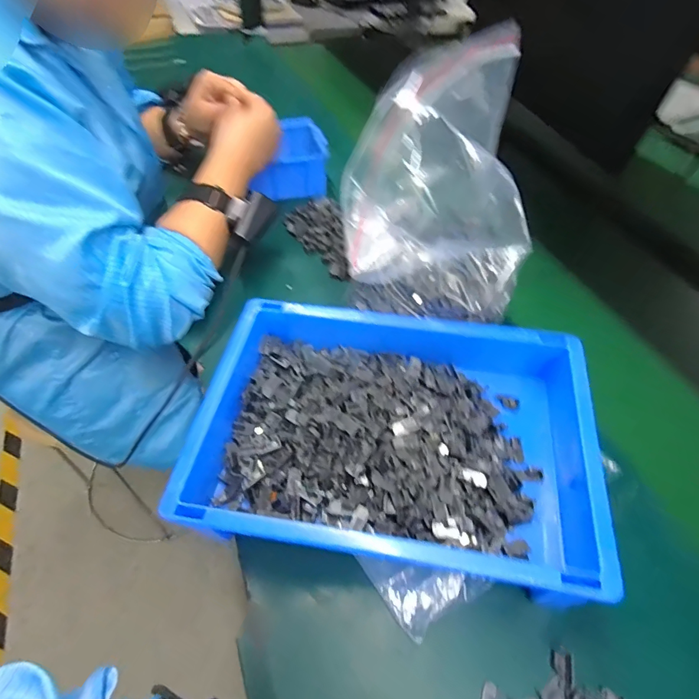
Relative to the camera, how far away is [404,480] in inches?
13.03

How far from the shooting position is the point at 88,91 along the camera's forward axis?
485 millimetres

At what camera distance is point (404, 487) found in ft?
1.078

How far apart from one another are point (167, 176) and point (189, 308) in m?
0.332

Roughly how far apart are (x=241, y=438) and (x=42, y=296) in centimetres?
23.8

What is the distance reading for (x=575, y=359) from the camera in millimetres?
367

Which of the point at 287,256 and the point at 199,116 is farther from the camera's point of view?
the point at 199,116

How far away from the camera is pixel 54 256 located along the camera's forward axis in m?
0.382

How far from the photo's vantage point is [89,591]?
3.164 ft

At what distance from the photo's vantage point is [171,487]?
1.033 feet

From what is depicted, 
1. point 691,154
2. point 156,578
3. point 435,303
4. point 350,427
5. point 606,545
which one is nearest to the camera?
point 606,545

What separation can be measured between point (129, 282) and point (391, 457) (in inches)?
11.89

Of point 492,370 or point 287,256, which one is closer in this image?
point 492,370

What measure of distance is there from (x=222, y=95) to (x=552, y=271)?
0.555 meters

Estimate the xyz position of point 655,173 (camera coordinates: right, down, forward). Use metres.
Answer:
(0.589, -0.340, 0.830)

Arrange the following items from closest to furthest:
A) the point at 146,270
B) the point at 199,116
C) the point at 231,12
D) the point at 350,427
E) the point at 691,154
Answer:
1. the point at 350,427
2. the point at 146,270
3. the point at 199,116
4. the point at 691,154
5. the point at 231,12

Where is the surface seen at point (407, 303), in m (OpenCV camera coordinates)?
(0.055, -0.044, 0.411)

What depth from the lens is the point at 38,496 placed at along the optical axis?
1.061 meters

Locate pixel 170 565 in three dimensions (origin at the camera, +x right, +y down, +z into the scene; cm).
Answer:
(-41.5, 50.1, 99.8)

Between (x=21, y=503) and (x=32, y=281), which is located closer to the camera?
(x=32, y=281)

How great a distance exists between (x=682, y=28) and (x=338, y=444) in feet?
2.163

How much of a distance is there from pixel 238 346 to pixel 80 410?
14.05 inches

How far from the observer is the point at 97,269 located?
402mm
